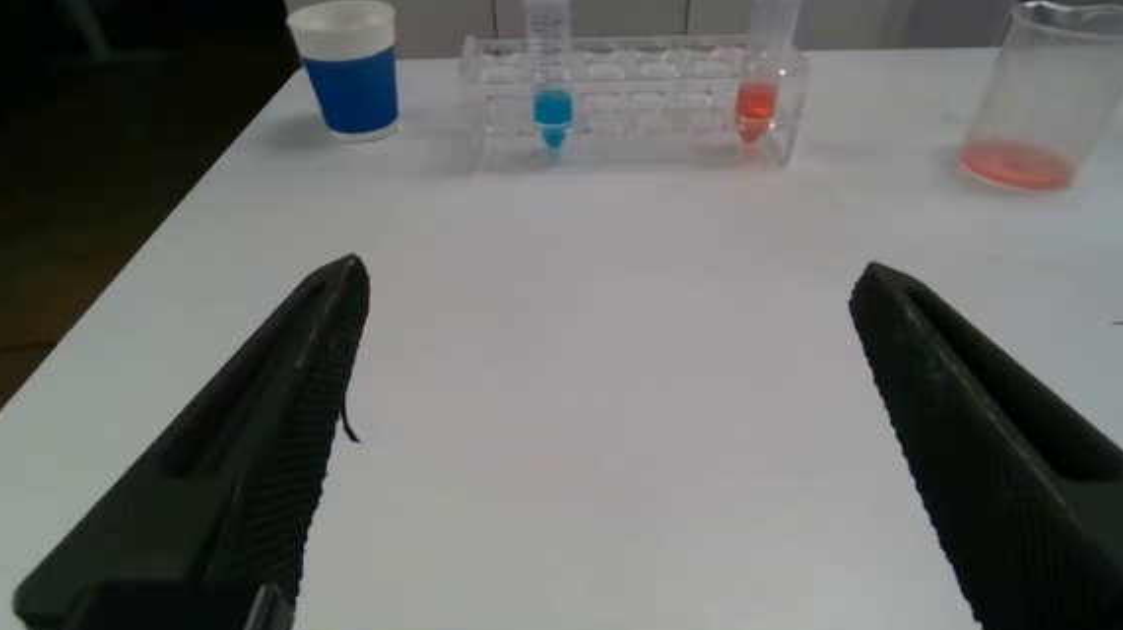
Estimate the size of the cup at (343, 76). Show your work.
True size ≈ 10.8 cm
Edge pixels: (340, 0), (346, 140)
Apparent size = √((346 - 340)² + (140 - 0)²) = 140 px
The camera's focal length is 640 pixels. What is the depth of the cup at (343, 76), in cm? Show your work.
Depth = focal length · true size / apparent size = 640 · 10.8 / 140 = 49.4 cm
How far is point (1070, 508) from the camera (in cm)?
7.1
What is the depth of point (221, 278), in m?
0.38
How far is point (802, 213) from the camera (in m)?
0.42
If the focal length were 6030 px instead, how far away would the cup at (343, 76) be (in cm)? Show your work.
Depth = focal length · true size / apparent size = 6030 · 10.8 / 140 = 465.2 cm
